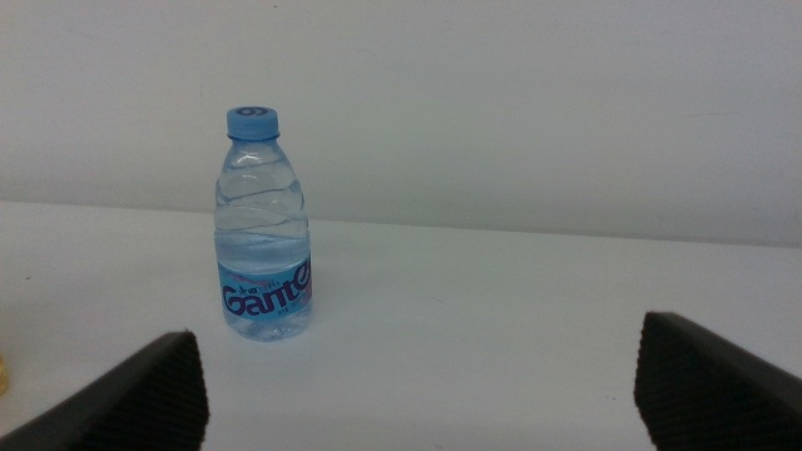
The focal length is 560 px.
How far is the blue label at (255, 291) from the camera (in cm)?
40.9
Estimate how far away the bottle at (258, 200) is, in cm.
40.9
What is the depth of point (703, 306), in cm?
49.8
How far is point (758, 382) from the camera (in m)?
0.09
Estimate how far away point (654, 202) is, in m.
0.64
